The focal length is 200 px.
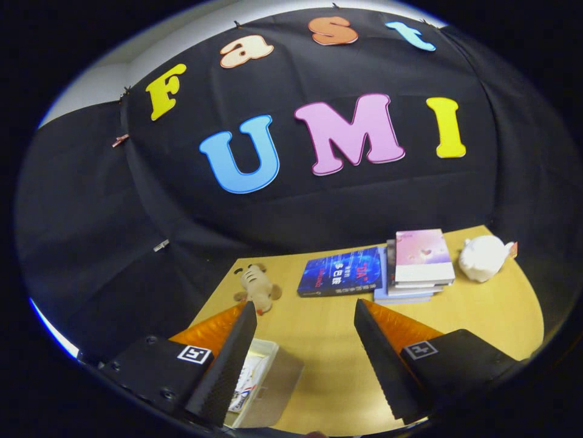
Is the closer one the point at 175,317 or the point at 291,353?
the point at 291,353

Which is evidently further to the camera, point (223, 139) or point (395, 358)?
point (223, 139)

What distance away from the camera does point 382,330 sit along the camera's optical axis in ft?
0.30

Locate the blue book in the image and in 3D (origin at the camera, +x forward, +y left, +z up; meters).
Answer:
[340, 272], at (0.588, -0.151, -0.190)

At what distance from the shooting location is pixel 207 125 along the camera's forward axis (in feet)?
2.42

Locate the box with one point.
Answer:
[270,377]

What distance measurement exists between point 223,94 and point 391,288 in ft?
3.31

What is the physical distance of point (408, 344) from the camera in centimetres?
7.1

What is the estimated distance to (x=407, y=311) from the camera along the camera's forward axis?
40.4cm

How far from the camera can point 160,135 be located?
0.81 m

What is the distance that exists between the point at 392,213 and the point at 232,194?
2.268 ft

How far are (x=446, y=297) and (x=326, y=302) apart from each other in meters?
0.36

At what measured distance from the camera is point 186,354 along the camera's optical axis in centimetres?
6.2

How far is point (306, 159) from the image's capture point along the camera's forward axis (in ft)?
2.36

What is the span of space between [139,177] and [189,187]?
39.6 centimetres

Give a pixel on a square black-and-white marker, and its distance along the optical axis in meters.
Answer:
(194, 354), 0.064 meters

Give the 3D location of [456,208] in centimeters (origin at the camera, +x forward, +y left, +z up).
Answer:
(64.0, -70.8, 6.3)

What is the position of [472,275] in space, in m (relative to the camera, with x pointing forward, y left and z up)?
(0.354, -0.491, -0.172)

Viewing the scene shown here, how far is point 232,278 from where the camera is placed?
2.715ft
